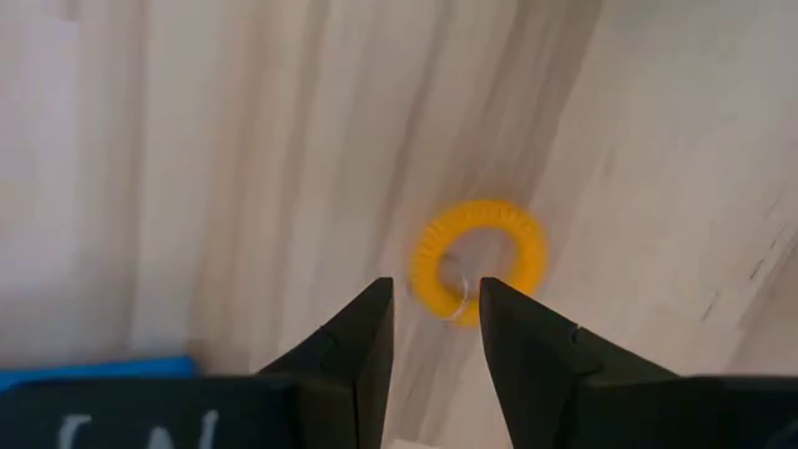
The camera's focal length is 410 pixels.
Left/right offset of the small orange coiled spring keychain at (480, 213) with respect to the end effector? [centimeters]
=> 2 centimeters right.
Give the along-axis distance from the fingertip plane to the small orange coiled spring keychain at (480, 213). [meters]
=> Roughly 0.04 meters.
